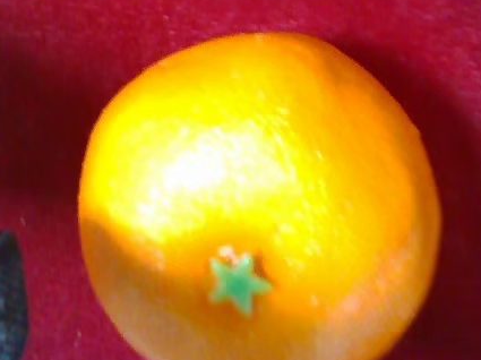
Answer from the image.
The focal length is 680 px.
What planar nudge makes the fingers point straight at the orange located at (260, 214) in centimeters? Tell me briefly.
Move 0.5 cm left and 0.9 cm up to align with the orange located at (260, 214).

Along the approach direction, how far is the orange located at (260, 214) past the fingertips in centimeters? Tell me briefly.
0.5 cm forward.

